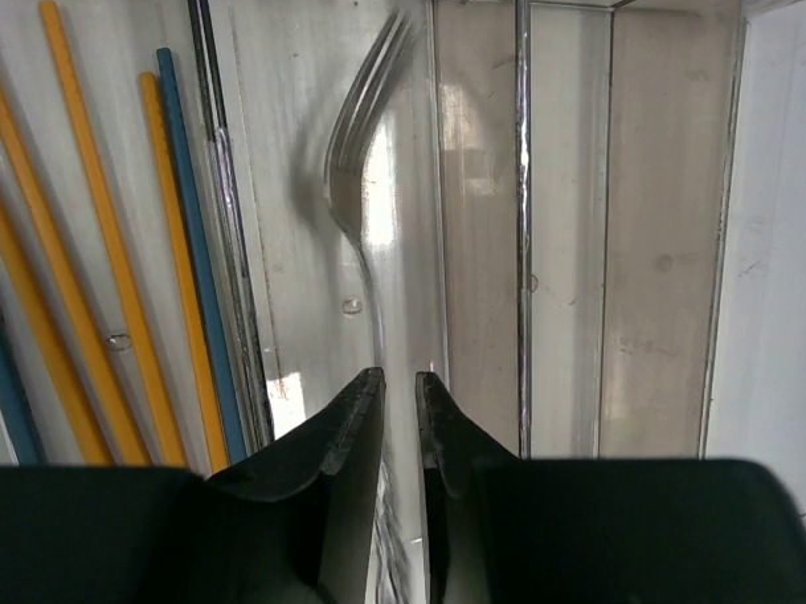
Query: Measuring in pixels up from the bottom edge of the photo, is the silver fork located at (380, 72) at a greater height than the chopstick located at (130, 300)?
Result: yes
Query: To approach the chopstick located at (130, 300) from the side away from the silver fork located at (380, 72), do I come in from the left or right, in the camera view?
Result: left
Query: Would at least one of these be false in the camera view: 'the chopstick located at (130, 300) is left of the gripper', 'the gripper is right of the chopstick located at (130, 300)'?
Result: no
